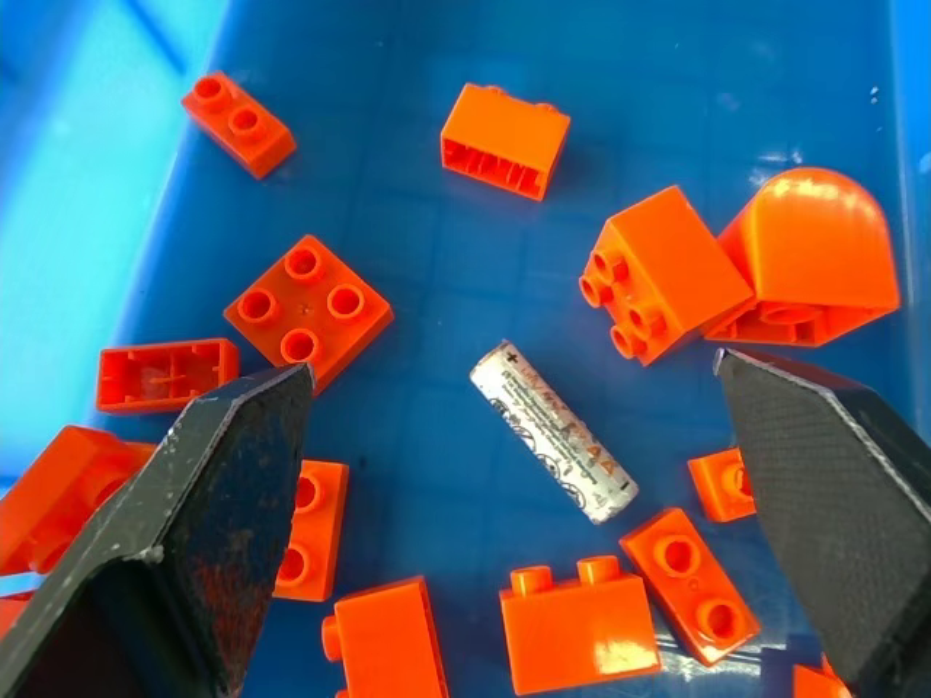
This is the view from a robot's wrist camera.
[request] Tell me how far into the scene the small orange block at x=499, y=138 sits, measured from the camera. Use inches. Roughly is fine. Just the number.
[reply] 6
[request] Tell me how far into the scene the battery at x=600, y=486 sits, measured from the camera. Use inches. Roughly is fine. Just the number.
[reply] 5
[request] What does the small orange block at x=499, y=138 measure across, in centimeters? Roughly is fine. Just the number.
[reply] 3
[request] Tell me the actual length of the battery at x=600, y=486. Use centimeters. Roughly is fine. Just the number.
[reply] 5
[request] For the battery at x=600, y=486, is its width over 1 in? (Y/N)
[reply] N
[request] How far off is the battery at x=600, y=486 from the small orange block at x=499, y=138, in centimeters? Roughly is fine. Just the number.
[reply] 9
